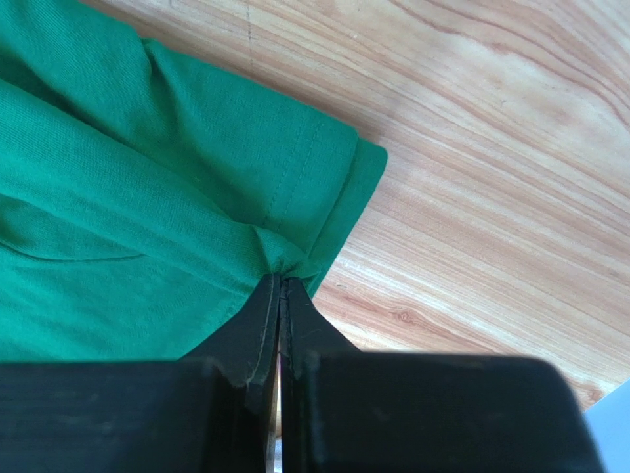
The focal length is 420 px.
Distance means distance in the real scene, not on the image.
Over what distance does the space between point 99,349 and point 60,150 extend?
10.6 centimetres

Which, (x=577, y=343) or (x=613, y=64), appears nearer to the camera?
(x=613, y=64)

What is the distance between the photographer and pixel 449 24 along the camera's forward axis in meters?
0.150

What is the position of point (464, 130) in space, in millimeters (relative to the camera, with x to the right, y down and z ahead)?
(58, -42, 171)

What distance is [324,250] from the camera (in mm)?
185

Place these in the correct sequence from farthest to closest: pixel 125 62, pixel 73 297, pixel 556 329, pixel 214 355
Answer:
pixel 556 329 > pixel 73 297 > pixel 125 62 > pixel 214 355

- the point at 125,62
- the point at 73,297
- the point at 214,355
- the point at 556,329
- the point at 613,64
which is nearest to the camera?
the point at 214,355

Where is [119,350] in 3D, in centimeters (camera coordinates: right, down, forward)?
(-9.8, 5.7, 20.4)

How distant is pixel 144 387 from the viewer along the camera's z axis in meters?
0.032

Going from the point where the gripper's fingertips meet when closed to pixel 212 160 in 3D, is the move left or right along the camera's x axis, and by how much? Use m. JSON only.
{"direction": "left", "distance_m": 0.027}

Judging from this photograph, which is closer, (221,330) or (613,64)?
(221,330)

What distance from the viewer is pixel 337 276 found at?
0.204m

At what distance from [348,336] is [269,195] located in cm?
9.4

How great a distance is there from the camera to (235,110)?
15.4 cm

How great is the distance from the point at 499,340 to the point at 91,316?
21.0cm

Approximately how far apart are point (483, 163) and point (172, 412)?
174mm

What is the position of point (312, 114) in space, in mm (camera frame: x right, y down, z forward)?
(-1, -45, 156)

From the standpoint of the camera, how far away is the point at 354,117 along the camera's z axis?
0.539ft

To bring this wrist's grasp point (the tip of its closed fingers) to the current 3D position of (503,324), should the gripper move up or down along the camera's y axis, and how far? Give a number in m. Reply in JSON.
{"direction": "down", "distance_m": 0.029}

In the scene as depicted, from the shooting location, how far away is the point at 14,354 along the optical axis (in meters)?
0.198

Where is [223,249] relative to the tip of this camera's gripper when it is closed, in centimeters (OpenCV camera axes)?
(-2.3, -1.2, 1.7)

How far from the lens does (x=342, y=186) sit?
0.562 feet

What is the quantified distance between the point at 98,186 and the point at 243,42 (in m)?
0.075

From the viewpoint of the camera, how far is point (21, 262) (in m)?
0.171

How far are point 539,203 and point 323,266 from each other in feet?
0.320

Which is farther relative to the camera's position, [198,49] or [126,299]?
[126,299]

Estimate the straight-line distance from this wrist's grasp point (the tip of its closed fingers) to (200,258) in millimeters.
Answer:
42
